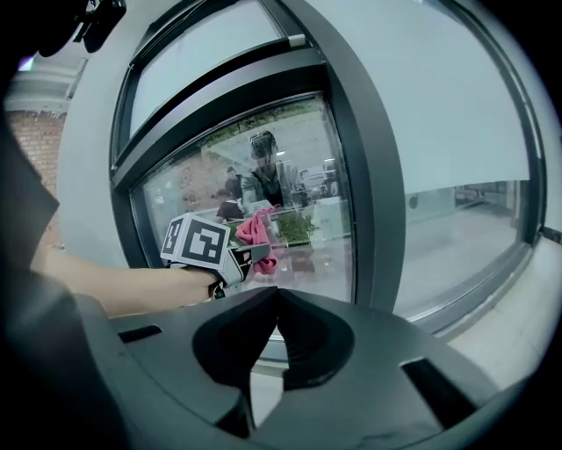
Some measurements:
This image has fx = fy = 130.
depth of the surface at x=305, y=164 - 29.9 cm
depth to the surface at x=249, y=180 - 34.9 cm
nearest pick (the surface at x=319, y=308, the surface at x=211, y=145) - the surface at x=319, y=308
